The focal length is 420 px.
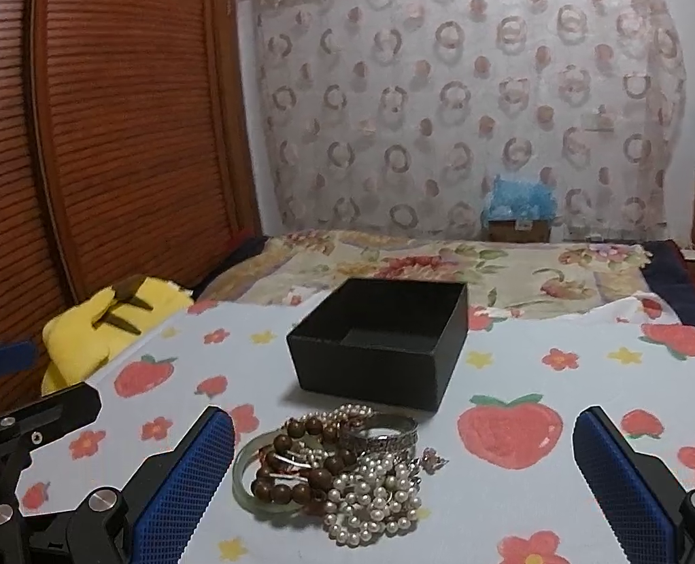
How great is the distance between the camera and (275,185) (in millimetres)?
2515

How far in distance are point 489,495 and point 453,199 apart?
81.74 inches

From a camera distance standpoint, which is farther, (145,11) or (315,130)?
(315,130)

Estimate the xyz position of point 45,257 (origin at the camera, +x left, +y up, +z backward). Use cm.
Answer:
(75.1, 6.5, -83.4)

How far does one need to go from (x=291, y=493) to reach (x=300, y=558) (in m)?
0.045

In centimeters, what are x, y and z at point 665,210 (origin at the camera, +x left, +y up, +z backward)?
(-164.7, 39.7, -171.4)

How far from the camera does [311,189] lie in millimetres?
2444

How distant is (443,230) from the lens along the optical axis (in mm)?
2251

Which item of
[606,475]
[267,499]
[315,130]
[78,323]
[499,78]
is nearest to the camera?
[606,475]

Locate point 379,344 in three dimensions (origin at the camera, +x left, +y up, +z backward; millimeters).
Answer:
(-32, -63, -420)

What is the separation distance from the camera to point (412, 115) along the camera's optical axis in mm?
2066

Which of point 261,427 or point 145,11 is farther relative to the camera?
point 145,11

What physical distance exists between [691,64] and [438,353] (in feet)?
7.429

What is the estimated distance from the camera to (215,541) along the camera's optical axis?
225 millimetres

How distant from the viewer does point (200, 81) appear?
1.268 meters

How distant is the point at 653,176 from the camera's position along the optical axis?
1.653 m

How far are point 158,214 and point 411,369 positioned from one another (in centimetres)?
108.7

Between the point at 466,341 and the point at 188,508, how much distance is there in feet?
1.169

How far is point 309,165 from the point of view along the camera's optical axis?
7.804 feet

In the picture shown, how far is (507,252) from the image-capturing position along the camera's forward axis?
1.345 m

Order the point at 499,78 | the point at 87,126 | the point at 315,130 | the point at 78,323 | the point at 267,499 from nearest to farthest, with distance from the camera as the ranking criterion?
the point at 267,499
the point at 78,323
the point at 87,126
the point at 499,78
the point at 315,130

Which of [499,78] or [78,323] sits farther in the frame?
[499,78]

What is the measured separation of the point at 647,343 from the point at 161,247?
3.984ft
